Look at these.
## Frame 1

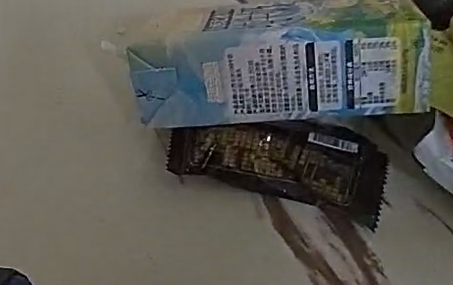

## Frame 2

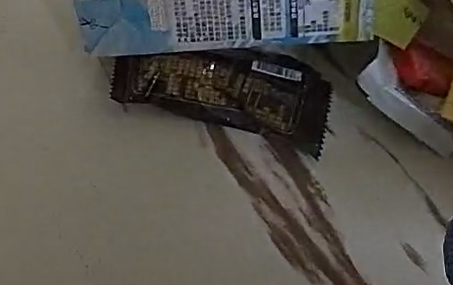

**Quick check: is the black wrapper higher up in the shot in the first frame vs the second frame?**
No.

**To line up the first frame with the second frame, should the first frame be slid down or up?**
Up.

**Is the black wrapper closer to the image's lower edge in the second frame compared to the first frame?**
No.

